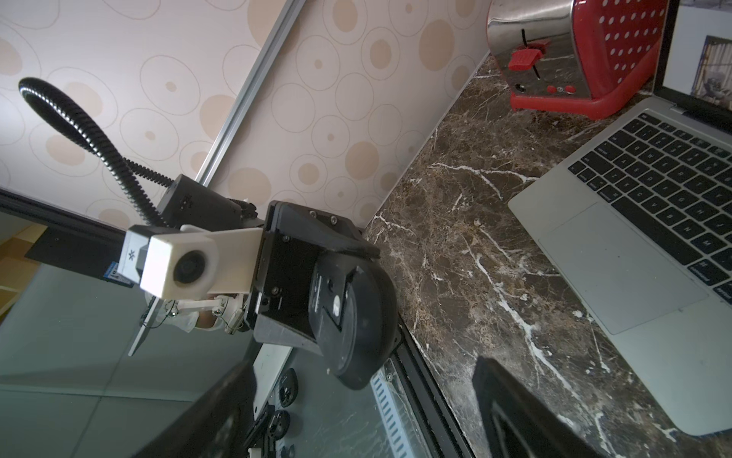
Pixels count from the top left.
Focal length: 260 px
Prompt: What lateral offset do the fingertips have to make up to be aligned with the silver laptop seen at (626, 215), in mm? A rough figure will do.
Response: 317 mm right

Prompt: Advance the TCP 130 mm along its approach direction: would it remain short of the silver laptop seen at (626, 215)?
Response: yes

